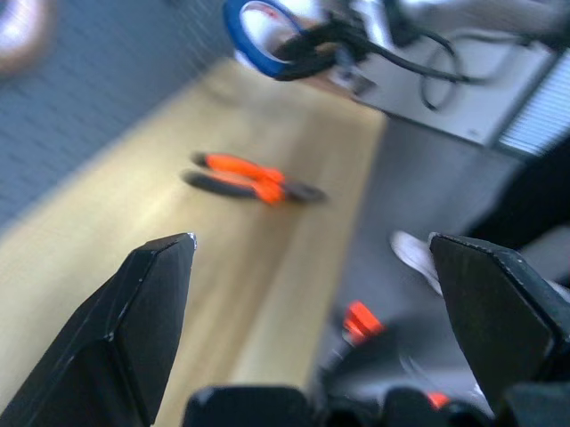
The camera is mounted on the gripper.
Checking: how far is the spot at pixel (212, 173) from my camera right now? ~40.1 cm
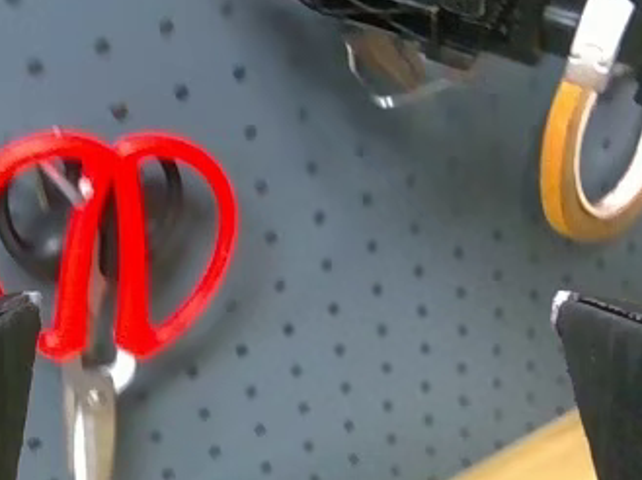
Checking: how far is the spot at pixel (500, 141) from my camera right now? ~35.1 cm
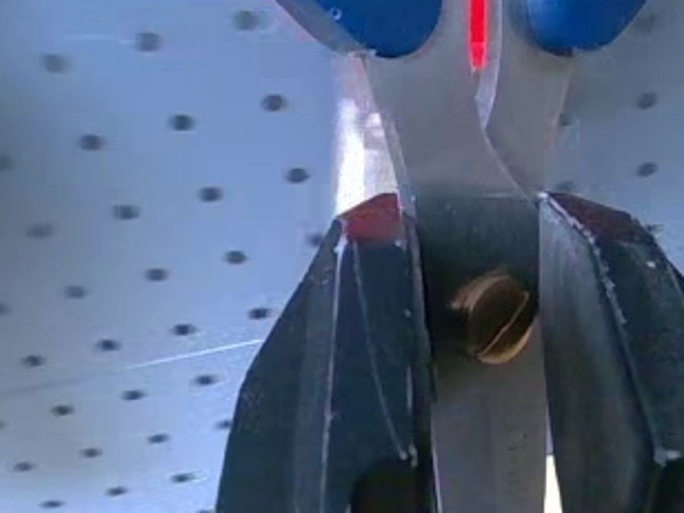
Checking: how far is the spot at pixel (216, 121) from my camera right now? ~21.3 cm
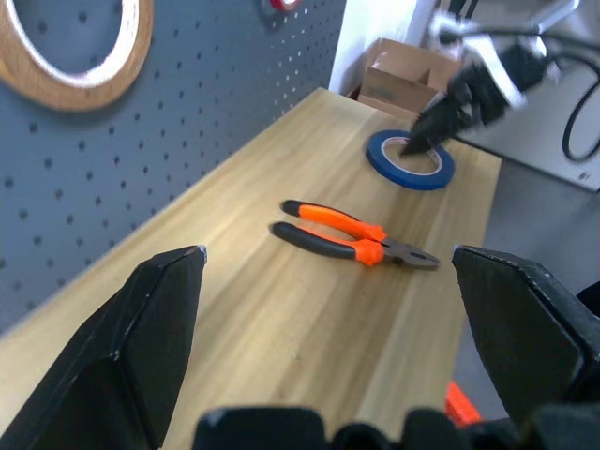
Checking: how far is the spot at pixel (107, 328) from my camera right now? ~6.5 cm
